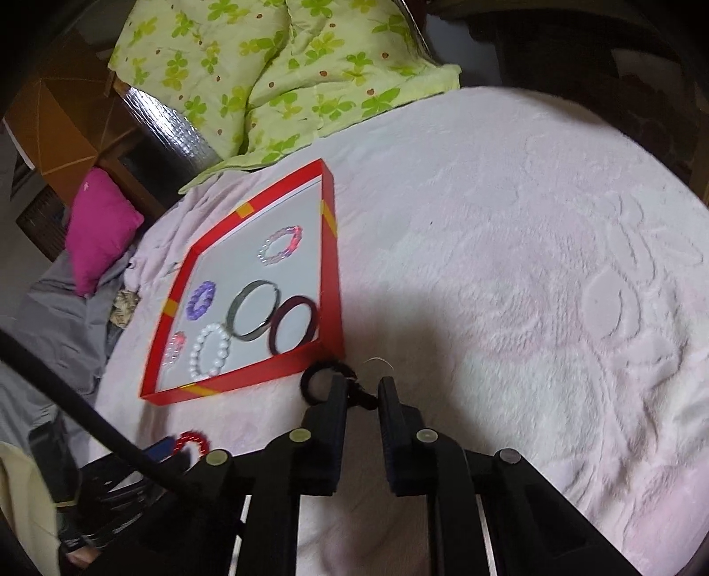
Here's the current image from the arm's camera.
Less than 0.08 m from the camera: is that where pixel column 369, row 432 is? no
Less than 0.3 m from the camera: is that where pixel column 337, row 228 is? yes
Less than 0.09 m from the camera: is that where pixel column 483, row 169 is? no
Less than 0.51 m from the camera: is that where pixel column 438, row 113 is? yes
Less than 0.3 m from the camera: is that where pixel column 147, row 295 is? no
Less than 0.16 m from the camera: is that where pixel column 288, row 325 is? no
